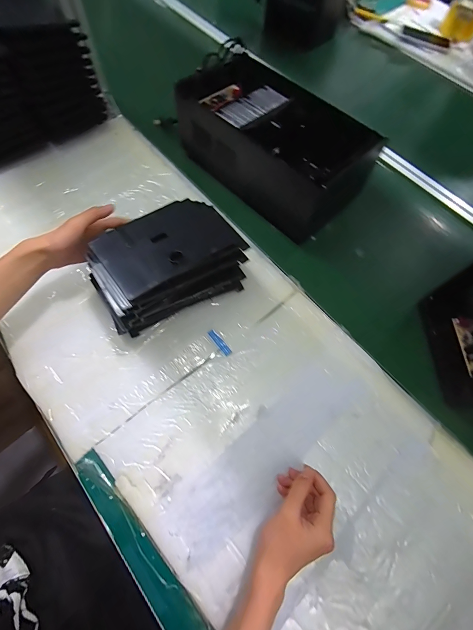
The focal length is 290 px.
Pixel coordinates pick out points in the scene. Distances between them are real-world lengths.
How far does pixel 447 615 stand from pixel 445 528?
86mm

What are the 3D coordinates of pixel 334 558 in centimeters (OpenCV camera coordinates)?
(12.1, 30.2, 35.6)

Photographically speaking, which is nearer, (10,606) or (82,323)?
(10,606)

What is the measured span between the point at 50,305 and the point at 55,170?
0.31 m

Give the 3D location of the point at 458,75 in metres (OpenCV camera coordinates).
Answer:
(0.663, -0.717, 0.858)

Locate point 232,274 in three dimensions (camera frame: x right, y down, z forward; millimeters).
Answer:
(-7, -63, 441)

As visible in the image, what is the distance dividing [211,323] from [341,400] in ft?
0.76

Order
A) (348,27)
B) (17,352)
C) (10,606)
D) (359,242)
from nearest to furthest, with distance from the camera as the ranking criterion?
(10,606) → (17,352) → (359,242) → (348,27)

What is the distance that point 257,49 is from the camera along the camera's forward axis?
33.63 inches

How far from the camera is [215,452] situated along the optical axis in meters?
0.40

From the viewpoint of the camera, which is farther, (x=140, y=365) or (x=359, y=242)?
(x=359, y=242)

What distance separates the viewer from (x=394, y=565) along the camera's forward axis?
35.2 cm

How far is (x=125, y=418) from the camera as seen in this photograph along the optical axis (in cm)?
41.1

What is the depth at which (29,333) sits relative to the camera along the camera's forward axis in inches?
17.90

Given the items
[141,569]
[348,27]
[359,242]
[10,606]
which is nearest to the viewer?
[10,606]

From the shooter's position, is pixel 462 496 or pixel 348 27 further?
pixel 348 27

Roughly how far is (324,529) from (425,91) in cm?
127.5

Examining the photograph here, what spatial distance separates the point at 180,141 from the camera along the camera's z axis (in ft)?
1.98

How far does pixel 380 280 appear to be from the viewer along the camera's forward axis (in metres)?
0.54

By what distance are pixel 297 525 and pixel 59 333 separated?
42.8 centimetres

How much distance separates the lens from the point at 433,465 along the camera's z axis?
0.40 m

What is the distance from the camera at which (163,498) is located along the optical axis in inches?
14.71

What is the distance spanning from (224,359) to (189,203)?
0.812ft
